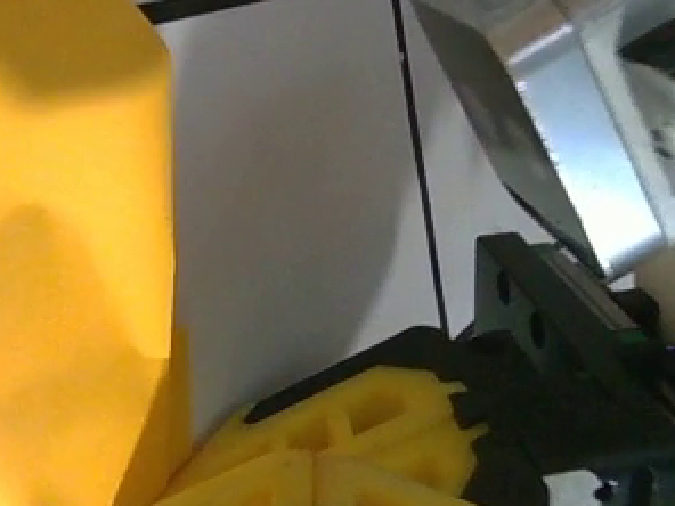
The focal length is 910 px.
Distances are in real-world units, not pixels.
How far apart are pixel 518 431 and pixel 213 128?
0.244 ft

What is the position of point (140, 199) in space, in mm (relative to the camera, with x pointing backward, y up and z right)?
(-121, 7, -27)

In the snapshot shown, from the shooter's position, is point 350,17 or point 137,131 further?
point 350,17

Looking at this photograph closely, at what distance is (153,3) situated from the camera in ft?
0.49

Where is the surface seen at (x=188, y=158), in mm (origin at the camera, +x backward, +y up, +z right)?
(-157, 17, -26)

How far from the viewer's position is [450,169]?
238 mm

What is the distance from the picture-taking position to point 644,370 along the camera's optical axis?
5.70 inches

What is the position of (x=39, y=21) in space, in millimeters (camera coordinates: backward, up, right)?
(-109, 29, -37)

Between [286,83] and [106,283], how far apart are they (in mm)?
70

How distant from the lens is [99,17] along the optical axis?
11.6cm

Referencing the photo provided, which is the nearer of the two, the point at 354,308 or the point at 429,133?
the point at 354,308

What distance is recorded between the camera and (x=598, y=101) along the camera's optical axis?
0.11m

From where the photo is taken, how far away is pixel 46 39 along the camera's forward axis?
109mm

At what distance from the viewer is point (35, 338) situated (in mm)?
120

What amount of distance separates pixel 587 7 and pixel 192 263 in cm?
8.4

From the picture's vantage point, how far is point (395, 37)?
0.697ft

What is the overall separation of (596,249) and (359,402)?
0.169 feet

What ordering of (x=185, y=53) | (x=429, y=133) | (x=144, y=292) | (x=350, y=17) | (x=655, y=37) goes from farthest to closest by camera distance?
(x=429, y=133), (x=350, y=17), (x=185, y=53), (x=144, y=292), (x=655, y=37)

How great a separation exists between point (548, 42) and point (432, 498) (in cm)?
5.4

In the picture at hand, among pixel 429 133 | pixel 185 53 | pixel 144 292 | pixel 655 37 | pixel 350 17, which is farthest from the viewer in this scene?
pixel 429 133

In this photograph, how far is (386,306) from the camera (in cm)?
21.5

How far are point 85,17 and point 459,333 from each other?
15.7 centimetres

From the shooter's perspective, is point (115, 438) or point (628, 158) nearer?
point (628, 158)
